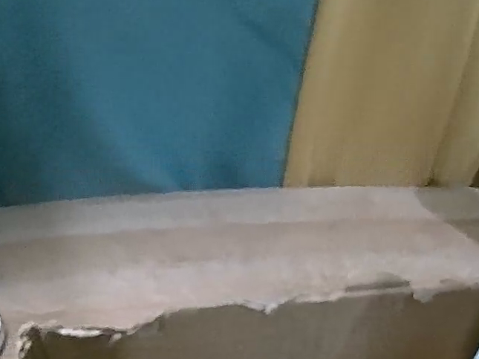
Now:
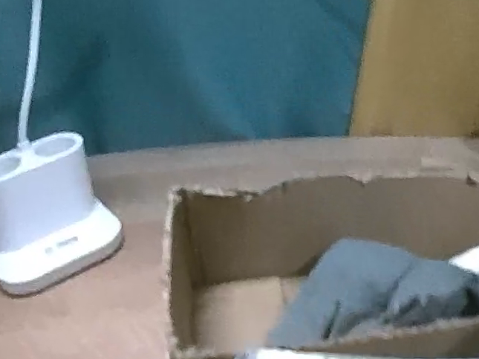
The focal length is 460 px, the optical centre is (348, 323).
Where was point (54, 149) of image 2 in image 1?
out of view
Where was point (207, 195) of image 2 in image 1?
[65, 334]
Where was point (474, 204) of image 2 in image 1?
[417, 327]
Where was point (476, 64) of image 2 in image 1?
[437, 103]
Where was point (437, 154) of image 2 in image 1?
[382, 218]
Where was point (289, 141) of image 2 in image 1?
[212, 194]
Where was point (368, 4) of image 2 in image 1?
[311, 30]
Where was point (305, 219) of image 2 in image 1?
[193, 358]
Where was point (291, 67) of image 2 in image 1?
[216, 106]
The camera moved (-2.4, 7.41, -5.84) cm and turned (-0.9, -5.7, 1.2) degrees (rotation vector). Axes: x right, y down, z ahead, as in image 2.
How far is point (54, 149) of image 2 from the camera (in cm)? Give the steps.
In image 1: out of view, so can't triangulate
Depth ≈ 27.9 cm
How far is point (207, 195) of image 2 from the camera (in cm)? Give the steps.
In image 1: (65, 334)
Lens distortion: too large to triangulate
Depth ≈ 23.4 cm
